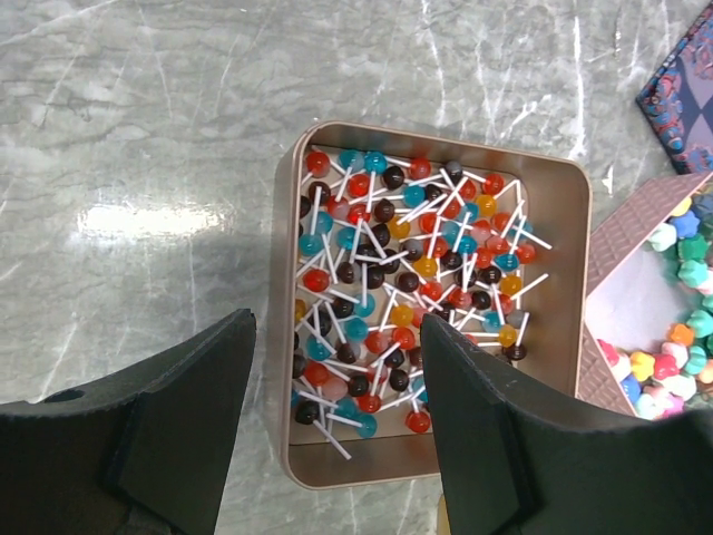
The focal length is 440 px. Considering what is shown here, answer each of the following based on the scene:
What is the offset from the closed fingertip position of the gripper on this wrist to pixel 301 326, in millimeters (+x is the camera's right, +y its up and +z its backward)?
(-26, -16, -114)

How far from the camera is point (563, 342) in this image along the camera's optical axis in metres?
0.28

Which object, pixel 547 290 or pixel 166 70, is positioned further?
pixel 547 290

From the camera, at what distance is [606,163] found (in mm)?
344

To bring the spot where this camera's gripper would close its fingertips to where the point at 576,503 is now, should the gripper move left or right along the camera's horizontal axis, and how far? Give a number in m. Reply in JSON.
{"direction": "right", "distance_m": 0.033}

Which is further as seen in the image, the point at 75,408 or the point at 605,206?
the point at 605,206

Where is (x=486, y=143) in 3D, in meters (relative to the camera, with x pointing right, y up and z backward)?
(0.092, 0.089, -0.305)

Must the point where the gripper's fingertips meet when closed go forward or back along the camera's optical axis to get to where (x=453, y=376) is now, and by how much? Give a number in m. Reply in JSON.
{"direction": "back", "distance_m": 0.046}

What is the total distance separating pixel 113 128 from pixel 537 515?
253mm

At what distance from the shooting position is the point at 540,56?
12.51 inches

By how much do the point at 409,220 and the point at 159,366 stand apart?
0.659ft

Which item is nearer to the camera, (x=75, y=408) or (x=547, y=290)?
(x=75, y=408)

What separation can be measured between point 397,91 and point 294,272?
0.15 meters

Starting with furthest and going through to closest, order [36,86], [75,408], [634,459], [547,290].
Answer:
[547,290], [36,86], [75,408], [634,459]

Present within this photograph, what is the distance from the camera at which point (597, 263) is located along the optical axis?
30.1 cm

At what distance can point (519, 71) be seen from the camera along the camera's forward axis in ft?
1.02

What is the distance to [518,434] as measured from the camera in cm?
6.3

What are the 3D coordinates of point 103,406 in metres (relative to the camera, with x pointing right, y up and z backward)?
(-0.039, -0.021, -0.067)

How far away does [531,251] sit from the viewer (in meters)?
0.30

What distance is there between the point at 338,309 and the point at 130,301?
115 mm

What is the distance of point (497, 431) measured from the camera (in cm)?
7.2

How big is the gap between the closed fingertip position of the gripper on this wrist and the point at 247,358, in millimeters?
32

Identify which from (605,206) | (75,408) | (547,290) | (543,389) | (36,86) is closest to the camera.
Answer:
(75,408)

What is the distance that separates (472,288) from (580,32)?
0.22m

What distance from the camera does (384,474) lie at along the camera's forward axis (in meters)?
0.23

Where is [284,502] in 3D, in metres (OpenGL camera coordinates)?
(-0.044, -0.144, -0.269)

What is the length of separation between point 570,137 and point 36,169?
1.144ft
